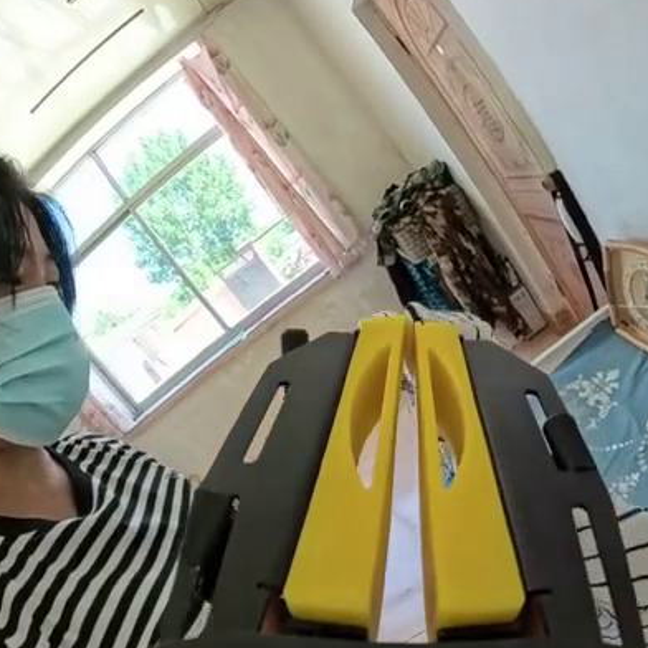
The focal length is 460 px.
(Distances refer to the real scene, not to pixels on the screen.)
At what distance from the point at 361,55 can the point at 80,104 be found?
7.148 ft

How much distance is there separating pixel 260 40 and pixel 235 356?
2526mm

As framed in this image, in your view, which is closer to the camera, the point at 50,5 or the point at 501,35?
the point at 501,35

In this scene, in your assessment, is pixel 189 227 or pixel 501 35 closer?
pixel 501 35

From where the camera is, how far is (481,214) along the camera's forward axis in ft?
9.000

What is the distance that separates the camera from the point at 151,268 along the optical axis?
3.848 m

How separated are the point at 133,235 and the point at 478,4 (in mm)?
3362

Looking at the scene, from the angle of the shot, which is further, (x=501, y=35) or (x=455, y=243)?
(x=455, y=243)

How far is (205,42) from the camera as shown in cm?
312.5

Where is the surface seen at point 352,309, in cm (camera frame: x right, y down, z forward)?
(22.9, -11.5, 369.3)

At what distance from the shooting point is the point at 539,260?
2.521 metres

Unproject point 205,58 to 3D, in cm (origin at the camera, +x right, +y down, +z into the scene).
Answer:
(-95.1, -200.4, 317.3)

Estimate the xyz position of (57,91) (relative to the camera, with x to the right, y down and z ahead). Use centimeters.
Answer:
(-193.5, -162.0, 278.5)

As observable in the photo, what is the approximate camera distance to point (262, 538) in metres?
0.068

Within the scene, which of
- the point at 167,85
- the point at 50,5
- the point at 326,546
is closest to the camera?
the point at 326,546

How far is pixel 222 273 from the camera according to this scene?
3.829m

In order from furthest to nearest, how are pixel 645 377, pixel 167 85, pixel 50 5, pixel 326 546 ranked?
pixel 167 85, pixel 50 5, pixel 645 377, pixel 326 546

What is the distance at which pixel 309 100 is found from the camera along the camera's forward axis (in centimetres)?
330.1

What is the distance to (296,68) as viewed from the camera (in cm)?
324.5

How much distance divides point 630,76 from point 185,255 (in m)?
3.528

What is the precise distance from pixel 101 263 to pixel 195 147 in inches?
51.17

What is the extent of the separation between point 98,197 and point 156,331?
1259mm

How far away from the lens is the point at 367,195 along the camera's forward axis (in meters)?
3.461
